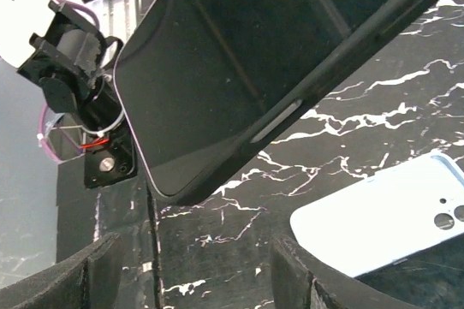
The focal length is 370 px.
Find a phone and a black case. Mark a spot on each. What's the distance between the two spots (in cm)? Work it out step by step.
Phone: pixel (408, 208), depth ≈ 32.2 cm
Black case: pixel (395, 18), depth ≈ 8.3 cm
Difference in the image plane ≈ 13.8 cm
Depth difference = 32.2 - 8.3 = 23.9 cm
Straight-line distance = √(difference in the image plane² + depth difference²) = √(13.8² + 23.9²) = 27.6 cm
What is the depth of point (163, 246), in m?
0.386
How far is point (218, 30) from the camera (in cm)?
11.4
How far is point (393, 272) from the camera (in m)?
0.302
